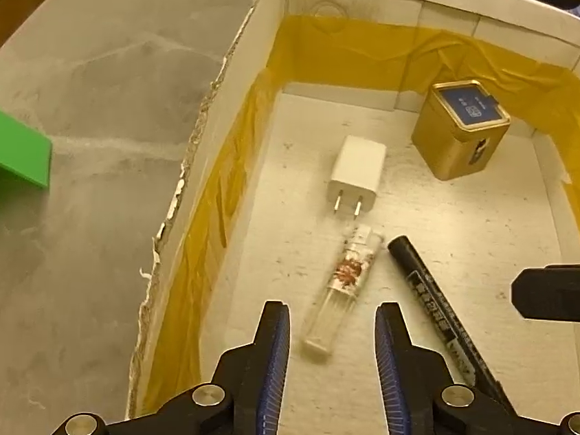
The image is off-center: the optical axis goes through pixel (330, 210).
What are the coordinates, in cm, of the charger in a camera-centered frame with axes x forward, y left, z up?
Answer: (26.0, -1.9, 2.2)
